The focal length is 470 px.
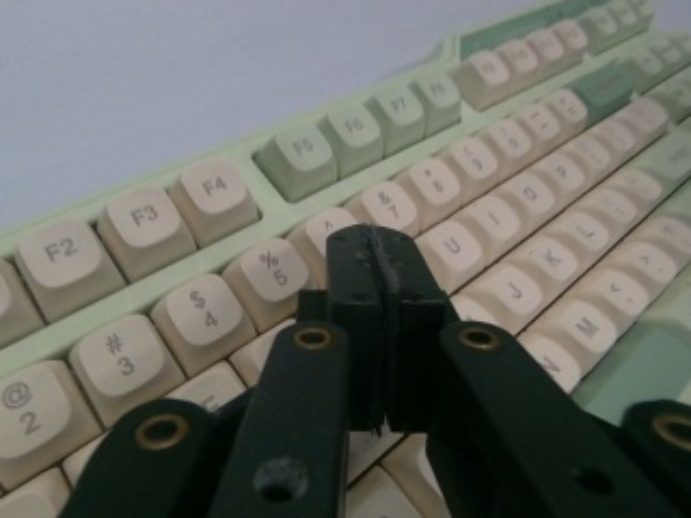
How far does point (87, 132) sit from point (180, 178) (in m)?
0.081

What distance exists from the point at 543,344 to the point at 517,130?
0.075 metres

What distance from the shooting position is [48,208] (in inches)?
5.66

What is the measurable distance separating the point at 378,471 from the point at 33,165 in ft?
0.481

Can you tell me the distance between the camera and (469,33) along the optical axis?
197 millimetres

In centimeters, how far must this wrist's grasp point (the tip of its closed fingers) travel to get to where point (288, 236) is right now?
2.5

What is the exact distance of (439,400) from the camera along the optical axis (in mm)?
75

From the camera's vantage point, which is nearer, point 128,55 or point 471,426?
point 471,426

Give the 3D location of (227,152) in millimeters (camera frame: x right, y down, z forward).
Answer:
(-33, -30, 129)

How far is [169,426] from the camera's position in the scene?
0.193 ft

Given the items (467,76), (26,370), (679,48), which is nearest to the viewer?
(26,370)

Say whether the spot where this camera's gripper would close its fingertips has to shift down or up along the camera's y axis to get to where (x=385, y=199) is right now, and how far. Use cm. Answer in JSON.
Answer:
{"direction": "up", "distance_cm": 2.2}

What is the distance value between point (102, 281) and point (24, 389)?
26mm

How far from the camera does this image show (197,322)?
9.7 centimetres

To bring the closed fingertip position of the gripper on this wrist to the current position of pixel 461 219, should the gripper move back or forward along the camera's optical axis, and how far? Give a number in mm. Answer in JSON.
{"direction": "forward", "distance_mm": 22}

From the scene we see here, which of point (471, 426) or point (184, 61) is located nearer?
point (471, 426)

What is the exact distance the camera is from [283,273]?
10.8cm

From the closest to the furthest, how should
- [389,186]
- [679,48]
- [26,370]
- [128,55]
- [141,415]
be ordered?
[141,415] → [26,370] → [389,186] → [128,55] → [679,48]

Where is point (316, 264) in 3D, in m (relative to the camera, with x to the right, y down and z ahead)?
(-0.007, 0.001, 0.111)

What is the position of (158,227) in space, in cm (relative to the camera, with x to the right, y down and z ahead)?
(-4.3, -0.7, 10.4)

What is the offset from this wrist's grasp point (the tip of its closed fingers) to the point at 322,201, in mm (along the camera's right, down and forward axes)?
(-10, -22, 17)

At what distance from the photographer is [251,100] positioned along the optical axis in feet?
0.633

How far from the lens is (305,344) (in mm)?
71

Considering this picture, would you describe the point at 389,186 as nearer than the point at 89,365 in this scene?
No

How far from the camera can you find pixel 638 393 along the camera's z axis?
121 mm

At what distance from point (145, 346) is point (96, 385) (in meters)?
0.011
